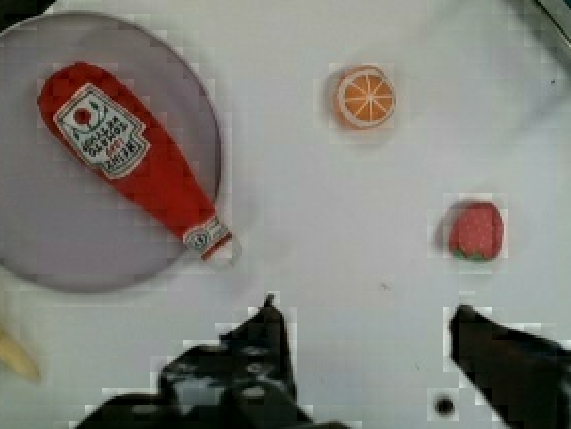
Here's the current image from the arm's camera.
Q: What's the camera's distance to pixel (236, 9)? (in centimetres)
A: Depth: 55.4 cm.
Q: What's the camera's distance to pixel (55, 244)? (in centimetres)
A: Depth: 53.6 cm.
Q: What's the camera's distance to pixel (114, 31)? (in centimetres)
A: Depth: 52.6 cm.
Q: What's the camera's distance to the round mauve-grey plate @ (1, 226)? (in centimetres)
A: Depth: 52.9 cm.
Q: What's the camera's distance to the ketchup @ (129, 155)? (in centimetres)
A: Depth: 49.8 cm.
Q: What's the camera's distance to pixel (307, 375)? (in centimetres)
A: Depth: 55.5 cm.
